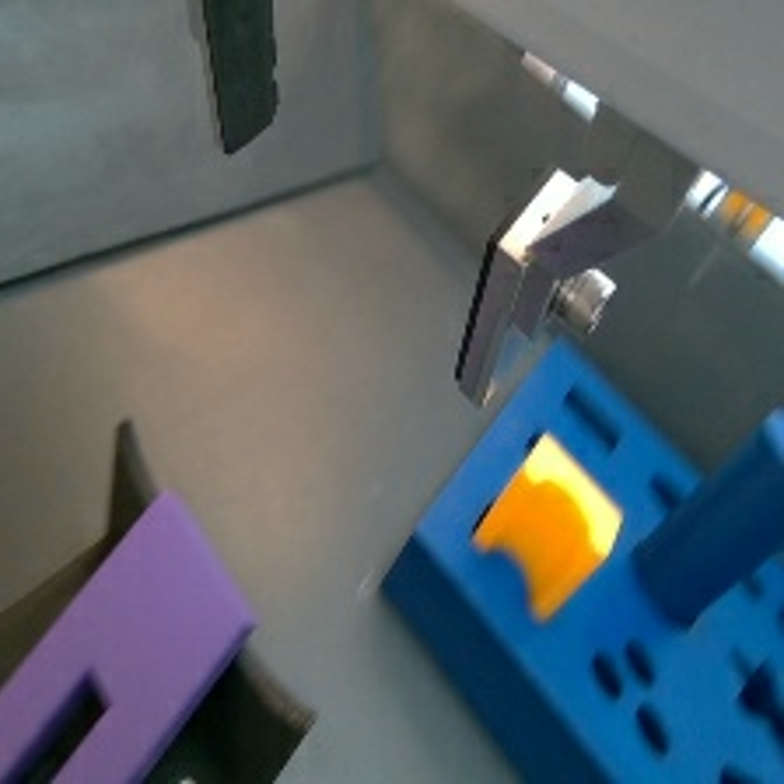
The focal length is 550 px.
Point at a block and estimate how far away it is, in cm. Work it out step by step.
Location: (131, 659)
Edges: (54, 627), (180, 728)
Size in the image = √((180 − 54)² + (728 − 627)²) = 161 px
True size ≈ 5.5 cm
Distance from the camera = focal length × true size / size in the image = 550 × 5.5 / 161 = 18.8 cm
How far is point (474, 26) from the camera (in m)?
0.54
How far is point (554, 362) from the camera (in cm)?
42.6
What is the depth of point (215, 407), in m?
0.35
